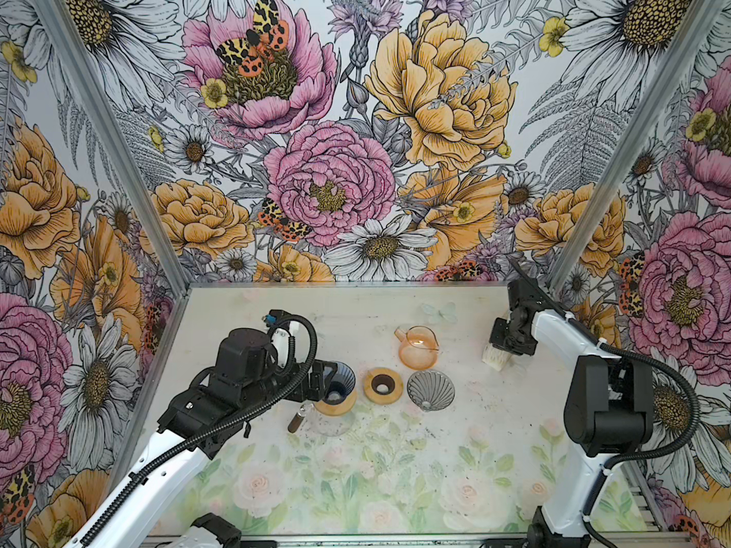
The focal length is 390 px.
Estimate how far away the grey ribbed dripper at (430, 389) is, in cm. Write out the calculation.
Real size ≈ 10.7 cm
Endpoints: (415, 404), (446, 374)
Apparent size = √((446 - 415)² + (404 - 374)²) = 43 px
Depth = focal length · real size / apparent size = 390 · 10.7 / 43 = 97.0 cm
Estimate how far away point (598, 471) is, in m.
0.571
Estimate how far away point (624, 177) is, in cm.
96.3
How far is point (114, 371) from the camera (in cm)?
92.9
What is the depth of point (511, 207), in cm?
107.1
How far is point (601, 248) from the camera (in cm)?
105.9
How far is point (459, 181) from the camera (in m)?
1.016
